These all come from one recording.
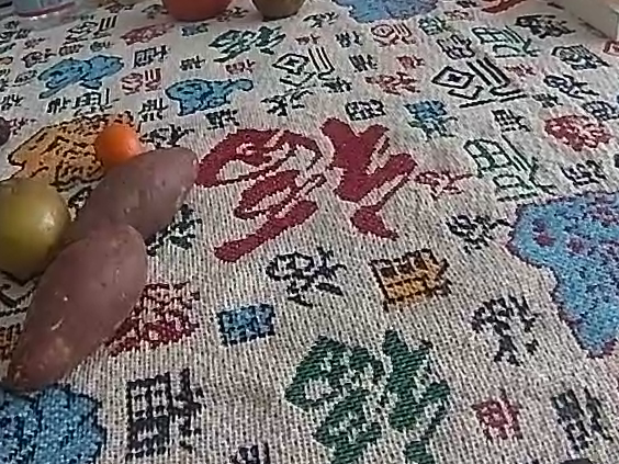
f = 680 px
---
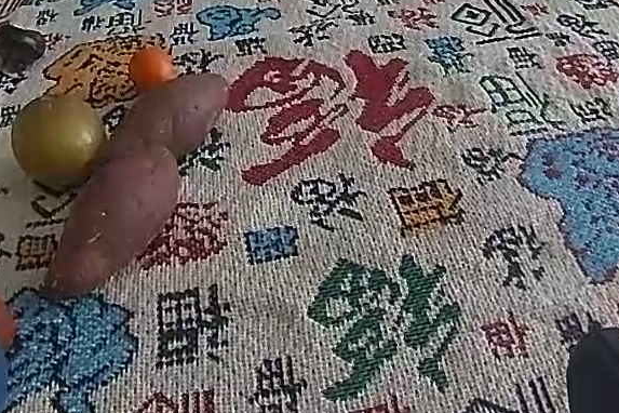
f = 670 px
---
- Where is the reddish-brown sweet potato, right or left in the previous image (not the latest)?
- left
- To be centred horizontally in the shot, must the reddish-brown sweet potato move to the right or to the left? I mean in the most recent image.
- right
